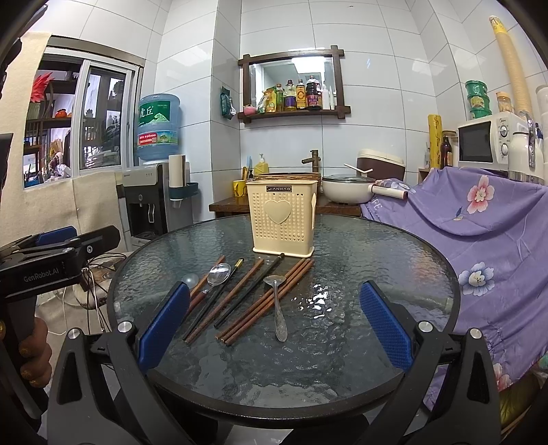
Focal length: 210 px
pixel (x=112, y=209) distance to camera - 0.95 meters
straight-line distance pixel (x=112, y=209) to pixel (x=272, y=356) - 1.21 meters
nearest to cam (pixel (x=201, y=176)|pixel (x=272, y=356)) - pixel (x=272, y=356)
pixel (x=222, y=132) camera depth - 1.21 meters
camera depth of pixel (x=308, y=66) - 1.19 meters
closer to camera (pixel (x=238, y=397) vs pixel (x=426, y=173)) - pixel (x=238, y=397)
